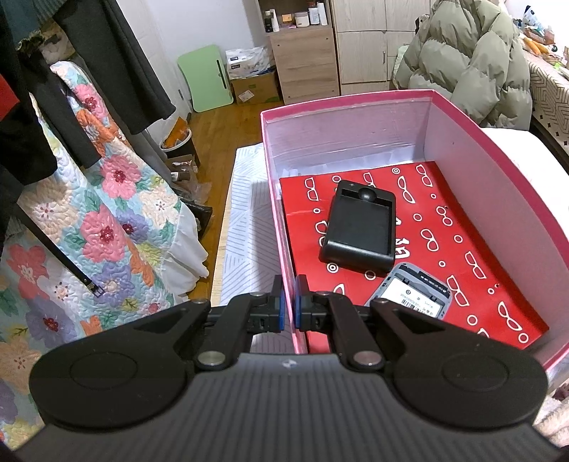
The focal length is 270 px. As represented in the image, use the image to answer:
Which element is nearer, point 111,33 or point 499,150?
point 499,150

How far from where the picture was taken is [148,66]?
61.3 cm

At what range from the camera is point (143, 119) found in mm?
757

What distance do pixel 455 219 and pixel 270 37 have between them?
1835 millimetres

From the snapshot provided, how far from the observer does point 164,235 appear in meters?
0.849

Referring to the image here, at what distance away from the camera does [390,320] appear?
0.074 metres

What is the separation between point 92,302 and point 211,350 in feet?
2.469

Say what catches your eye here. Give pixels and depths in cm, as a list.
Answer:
- wooden cabinet (306,60): 167.0 cm
- pink box (498,149): 16.9 cm
- flowered quilt (107,220): 58.6 cm
- black case (359,231): 22.0 cm
- puffy olive coat (469,60): 65.4 cm

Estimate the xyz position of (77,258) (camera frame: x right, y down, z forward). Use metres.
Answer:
(-0.541, 0.098, 0.520)

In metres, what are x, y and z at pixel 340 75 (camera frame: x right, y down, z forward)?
(0.397, -1.091, 1.751)

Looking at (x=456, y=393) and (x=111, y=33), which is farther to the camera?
(x=111, y=33)

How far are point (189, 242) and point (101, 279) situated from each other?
1.310ft

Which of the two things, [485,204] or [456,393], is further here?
[485,204]

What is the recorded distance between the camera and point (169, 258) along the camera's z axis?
2.942ft

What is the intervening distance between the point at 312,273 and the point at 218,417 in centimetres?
17.3

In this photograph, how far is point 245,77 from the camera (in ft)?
6.085

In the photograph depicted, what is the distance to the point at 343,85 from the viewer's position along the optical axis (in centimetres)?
182.4

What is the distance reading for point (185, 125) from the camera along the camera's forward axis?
1426 mm
